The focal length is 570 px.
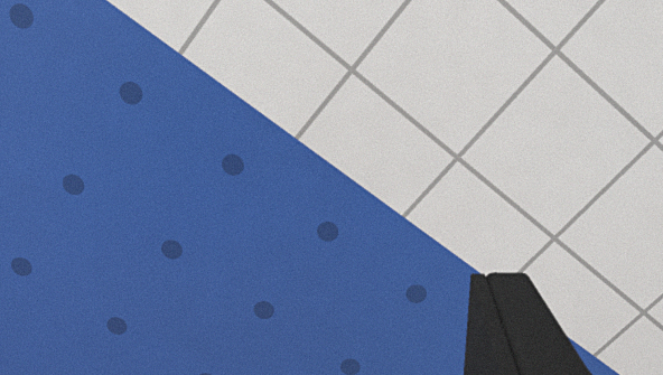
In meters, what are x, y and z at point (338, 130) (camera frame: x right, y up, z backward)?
(0.002, 0.012, -0.123)

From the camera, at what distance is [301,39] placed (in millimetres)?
118

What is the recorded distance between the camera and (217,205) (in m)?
0.131

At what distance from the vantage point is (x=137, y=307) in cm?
14.1

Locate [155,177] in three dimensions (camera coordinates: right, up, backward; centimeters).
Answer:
(-3.9, 0.2, -13.0)

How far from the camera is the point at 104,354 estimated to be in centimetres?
14.6

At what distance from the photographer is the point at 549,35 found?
11.4 cm

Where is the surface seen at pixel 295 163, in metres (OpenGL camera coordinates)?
(-0.008, 0.005, -0.126)

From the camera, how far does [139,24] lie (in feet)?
0.392

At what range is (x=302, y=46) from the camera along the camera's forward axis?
0.118m

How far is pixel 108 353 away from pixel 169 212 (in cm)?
4.2

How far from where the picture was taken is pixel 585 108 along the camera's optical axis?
0.386 ft

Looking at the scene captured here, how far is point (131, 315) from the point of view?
0.142 m

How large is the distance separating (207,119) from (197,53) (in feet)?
0.046
